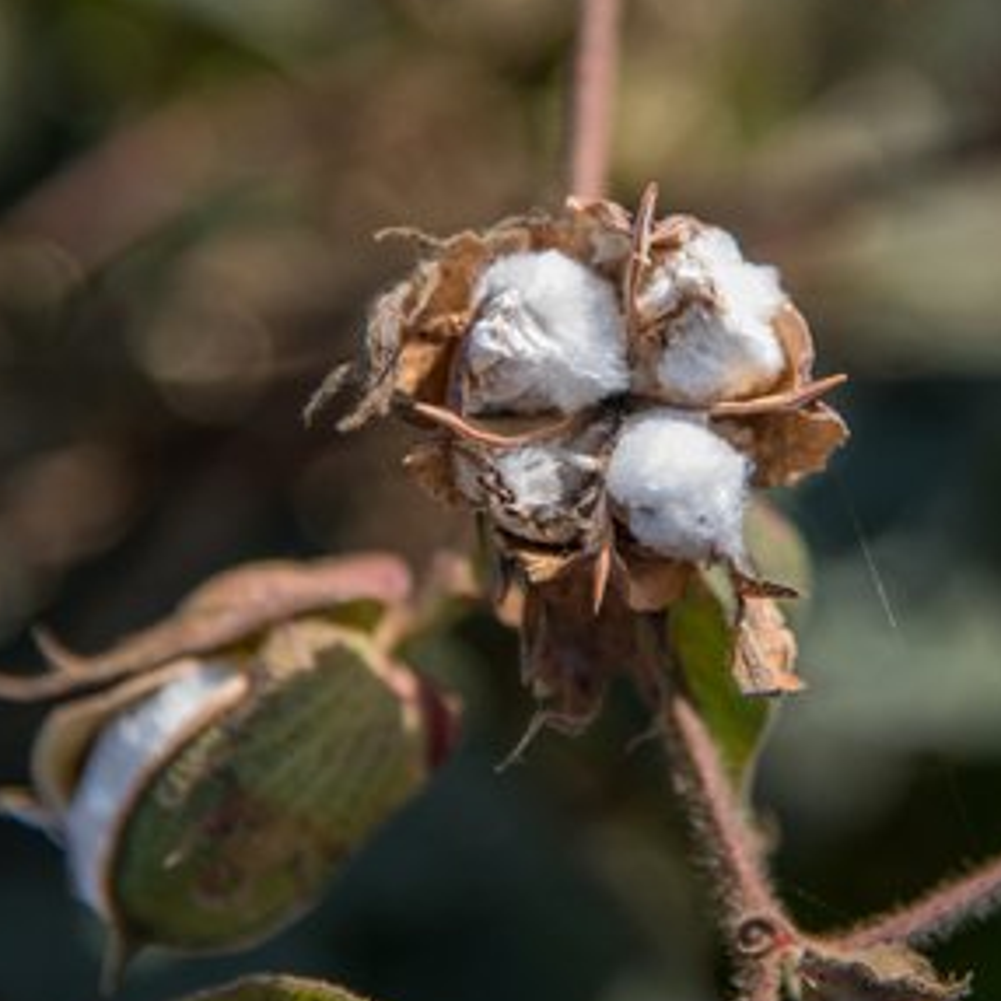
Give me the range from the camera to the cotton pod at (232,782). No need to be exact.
Close to 48 centimeters.

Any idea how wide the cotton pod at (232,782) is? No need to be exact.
Maybe 3 centimeters.

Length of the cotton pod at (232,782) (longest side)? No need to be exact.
About 4 centimeters, I think.

